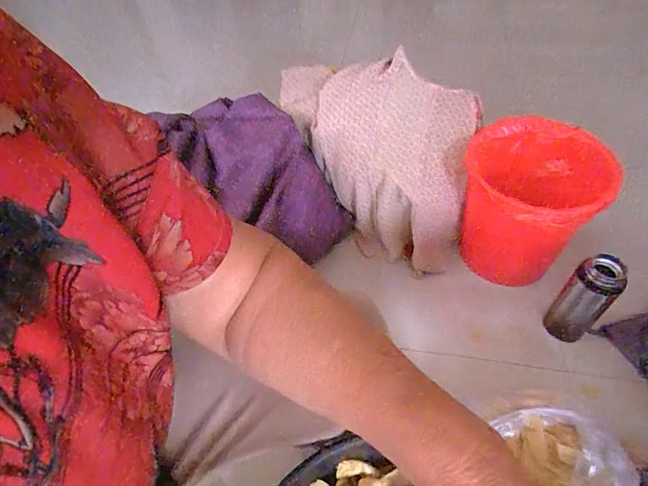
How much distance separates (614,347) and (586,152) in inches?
14.67

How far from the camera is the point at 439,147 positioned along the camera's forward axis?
0.828m

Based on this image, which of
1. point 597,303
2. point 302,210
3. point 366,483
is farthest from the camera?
point 302,210

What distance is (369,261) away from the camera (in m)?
0.980

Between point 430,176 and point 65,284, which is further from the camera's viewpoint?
point 430,176

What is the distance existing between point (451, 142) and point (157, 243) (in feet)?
2.402

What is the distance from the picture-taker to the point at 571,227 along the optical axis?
0.805m

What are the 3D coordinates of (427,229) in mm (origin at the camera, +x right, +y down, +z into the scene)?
(223, -30, 880)

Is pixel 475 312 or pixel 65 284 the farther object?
pixel 475 312

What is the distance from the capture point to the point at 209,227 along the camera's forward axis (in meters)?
0.249

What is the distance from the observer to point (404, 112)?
840 mm

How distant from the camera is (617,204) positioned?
922mm

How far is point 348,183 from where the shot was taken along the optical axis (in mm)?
939

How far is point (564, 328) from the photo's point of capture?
30.40 inches

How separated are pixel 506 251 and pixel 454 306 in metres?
0.161

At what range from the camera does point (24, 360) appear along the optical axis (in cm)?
17.0

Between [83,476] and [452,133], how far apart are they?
2.665 feet

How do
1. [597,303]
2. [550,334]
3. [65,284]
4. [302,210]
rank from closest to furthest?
[65,284], [597,303], [550,334], [302,210]

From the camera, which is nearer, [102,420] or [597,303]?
[102,420]

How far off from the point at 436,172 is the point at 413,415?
685 millimetres

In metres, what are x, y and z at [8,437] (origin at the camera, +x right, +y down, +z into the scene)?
(-0.127, 0.078, 0.164)

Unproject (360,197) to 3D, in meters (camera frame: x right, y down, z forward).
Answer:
(0.084, -0.105, 0.935)

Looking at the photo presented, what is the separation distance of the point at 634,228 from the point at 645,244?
1.85 inches
